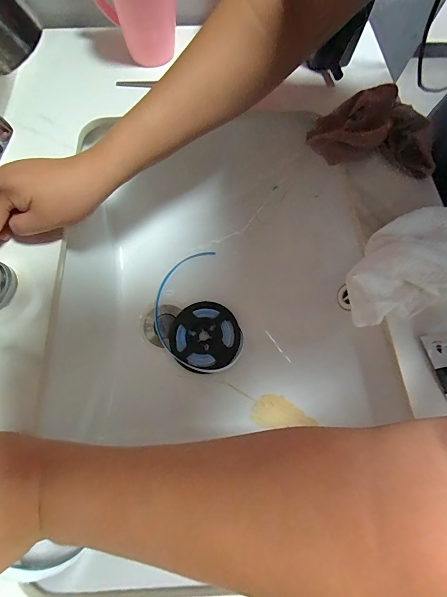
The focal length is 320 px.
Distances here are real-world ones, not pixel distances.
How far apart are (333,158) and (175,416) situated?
0.347 meters

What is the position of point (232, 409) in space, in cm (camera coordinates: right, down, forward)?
(0.9, 12.9, 39.2)

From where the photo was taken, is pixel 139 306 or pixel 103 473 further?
pixel 139 306

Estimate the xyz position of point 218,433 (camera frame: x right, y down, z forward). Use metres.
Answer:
(-0.007, 0.151, 0.378)

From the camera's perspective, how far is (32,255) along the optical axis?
298 mm

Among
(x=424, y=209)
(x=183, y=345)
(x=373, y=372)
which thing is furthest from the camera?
(x=183, y=345)

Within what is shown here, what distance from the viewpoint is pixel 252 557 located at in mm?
170

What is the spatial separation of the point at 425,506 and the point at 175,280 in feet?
1.187

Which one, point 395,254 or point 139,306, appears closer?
point 395,254

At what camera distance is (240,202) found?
0.449 metres

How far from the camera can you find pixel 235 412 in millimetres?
389

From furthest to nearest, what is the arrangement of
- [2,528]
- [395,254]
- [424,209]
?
1. [424,209]
2. [395,254]
3. [2,528]

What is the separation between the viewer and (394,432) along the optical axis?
0.190 metres

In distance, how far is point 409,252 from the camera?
0.934 ft

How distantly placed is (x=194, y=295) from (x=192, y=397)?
0.138 m

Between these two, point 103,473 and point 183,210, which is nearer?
point 103,473

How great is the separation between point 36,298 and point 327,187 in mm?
374

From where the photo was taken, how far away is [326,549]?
159mm

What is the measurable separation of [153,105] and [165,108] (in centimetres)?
1.4

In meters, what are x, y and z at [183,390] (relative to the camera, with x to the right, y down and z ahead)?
(-0.052, 0.113, 0.409)

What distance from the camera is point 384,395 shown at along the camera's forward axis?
1.143ft

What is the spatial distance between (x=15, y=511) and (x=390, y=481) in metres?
0.217

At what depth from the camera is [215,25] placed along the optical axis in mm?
267
